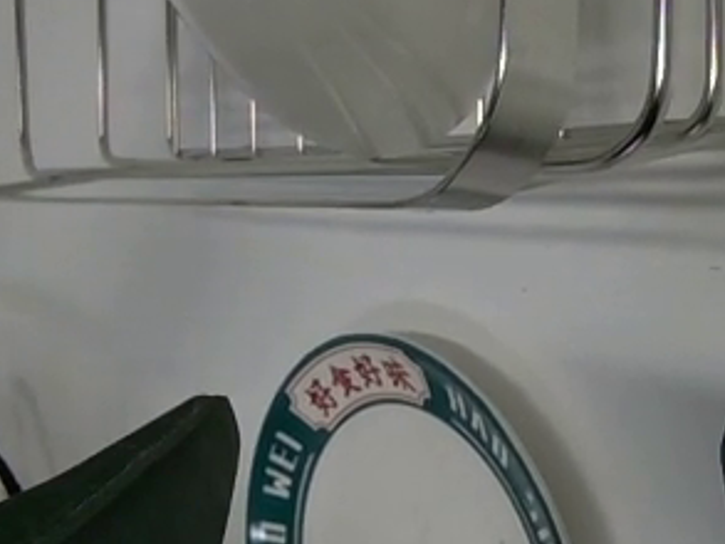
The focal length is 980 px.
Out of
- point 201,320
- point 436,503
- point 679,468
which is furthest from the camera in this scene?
point 201,320

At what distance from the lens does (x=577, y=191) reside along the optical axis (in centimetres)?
25.6

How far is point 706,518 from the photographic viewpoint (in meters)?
0.223

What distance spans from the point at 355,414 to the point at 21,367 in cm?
41.0

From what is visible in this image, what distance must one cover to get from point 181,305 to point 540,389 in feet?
0.777

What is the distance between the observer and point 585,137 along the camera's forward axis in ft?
0.824

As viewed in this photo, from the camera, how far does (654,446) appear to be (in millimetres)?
236

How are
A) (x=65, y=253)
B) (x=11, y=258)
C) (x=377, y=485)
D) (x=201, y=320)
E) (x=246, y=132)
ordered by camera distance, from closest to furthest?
1. (x=377, y=485)
2. (x=246, y=132)
3. (x=201, y=320)
4. (x=65, y=253)
5. (x=11, y=258)

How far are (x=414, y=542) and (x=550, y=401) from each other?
7.8 cm

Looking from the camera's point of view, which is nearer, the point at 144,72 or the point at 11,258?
the point at 144,72

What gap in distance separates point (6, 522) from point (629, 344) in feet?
0.575

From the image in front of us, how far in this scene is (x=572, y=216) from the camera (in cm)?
25.8

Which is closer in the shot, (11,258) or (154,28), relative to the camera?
(154,28)

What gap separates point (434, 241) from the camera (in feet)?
1.011

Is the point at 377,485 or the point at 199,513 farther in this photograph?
the point at 377,485

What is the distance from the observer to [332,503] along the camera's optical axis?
1.151 feet

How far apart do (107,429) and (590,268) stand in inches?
14.42

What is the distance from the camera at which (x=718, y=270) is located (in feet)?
0.720

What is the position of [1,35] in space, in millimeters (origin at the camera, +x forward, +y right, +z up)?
(692, -241, 159)

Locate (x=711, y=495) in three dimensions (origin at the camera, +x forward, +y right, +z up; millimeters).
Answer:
(222, 83, -53)

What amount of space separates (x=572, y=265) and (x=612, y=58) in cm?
5.5

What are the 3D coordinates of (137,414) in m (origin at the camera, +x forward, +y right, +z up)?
(0.515, -0.114, -0.073)

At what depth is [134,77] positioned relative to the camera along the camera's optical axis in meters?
0.505
